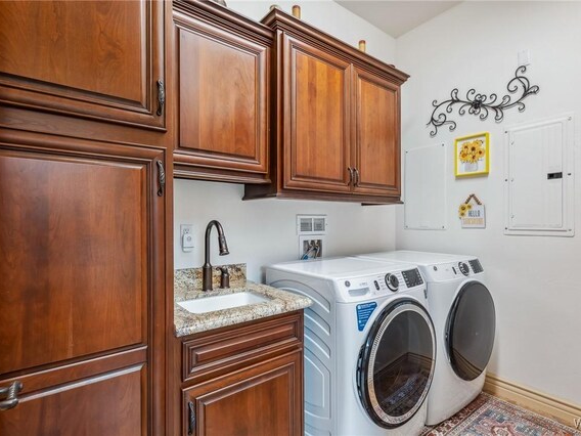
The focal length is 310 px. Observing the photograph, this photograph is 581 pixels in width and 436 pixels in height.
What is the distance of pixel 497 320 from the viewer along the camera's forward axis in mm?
2222

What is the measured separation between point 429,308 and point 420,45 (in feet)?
7.58

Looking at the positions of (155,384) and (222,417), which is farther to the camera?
(222,417)

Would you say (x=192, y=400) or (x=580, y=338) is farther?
(x=580, y=338)

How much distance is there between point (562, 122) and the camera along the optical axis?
1.89 metres

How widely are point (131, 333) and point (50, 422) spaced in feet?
0.91

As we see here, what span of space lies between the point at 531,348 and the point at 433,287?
0.97 metres

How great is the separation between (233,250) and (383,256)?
1.14m

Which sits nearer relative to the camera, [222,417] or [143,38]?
[143,38]

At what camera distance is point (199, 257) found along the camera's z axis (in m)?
1.76

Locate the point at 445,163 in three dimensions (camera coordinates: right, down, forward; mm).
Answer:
(1299, -458, 2518)

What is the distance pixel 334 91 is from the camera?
1867 millimetres

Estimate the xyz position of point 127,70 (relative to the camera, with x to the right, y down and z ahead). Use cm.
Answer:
(-51, -46, 99)

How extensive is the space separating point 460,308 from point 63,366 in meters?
1.95

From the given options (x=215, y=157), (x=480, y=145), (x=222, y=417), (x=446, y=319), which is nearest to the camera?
(x=222, y=417)

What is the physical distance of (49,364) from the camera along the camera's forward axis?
2.86 feet

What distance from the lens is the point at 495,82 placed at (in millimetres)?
2230

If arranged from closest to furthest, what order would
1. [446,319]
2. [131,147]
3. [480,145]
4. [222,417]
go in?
[131,147]
[222,417]
[446,319]
[480,145]

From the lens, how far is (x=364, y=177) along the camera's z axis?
205 cm

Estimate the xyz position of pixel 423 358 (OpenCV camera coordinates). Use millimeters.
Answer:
(748, 786, 1689)

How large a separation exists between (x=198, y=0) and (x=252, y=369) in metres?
1.63

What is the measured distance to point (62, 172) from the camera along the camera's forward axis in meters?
0.90

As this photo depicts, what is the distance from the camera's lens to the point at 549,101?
6.42 ft
